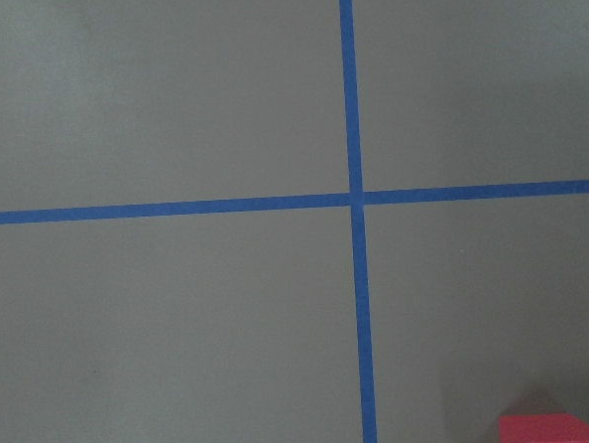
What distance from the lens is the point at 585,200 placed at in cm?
33.8

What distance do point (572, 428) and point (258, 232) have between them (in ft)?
0.82

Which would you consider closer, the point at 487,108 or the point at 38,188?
the point at 487,108

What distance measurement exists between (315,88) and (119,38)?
16.9cm

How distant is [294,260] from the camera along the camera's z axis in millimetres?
351

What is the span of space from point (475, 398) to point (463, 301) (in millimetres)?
69

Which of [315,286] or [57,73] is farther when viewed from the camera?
[57,73]

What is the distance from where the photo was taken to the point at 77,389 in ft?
1.17

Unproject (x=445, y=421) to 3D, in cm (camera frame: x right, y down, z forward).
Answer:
(10.9, 14.4, 33.3)

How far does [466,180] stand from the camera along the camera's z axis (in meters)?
0.35

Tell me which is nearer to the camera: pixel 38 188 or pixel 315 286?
pixel 315 286

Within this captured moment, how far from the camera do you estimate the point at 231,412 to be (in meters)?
0.34

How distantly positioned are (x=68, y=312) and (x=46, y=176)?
0.365 feet

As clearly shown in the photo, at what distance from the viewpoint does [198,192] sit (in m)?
0.36

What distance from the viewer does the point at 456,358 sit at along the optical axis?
1.101ft

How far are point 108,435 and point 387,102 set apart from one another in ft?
1.09

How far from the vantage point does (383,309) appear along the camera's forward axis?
34.3 centimetres

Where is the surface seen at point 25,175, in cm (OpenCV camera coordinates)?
(-22.0, -3.8, 37.4)

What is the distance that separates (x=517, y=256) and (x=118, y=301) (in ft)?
0.99

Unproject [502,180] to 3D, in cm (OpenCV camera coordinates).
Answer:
(15.5, -3.1, 34.4)

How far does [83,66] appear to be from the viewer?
378mm
